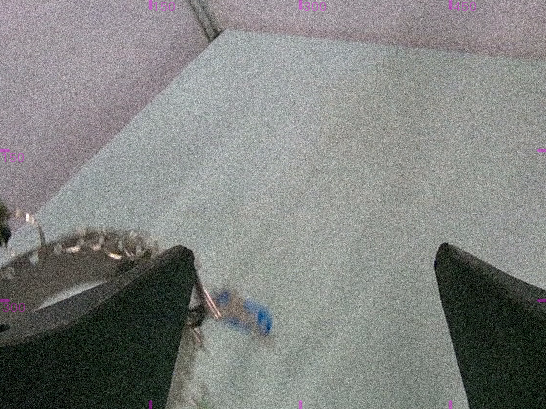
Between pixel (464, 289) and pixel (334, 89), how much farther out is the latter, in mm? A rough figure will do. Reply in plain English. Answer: Along the optical axis, pixel (334, 89) is offset behind pixel (464, 289) by 522 mm.
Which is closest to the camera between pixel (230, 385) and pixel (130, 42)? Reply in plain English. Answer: Weighing pixel (230, 385) against pixel (130, 42) for camera distance, the nearer is pixel (230, 385).
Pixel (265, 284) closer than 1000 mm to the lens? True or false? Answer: true
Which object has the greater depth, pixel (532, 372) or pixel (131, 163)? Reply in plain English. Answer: As for pixel (532, 372) and pixel (131, 163), the farther away is pixel (131, 163).
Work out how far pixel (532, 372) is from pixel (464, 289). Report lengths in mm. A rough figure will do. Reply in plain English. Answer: Pixel (532, 372) and pixel (464, 289) sit about 39 mm from each other.
